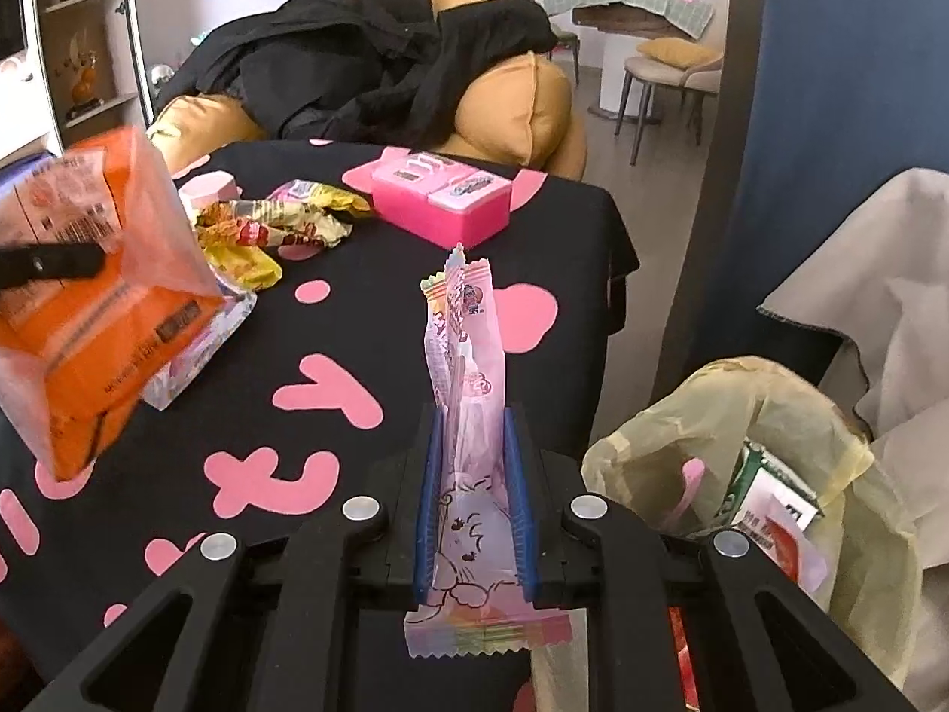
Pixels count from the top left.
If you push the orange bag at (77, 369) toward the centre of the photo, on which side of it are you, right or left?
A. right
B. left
B
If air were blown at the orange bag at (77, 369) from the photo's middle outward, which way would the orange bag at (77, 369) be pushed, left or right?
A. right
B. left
B
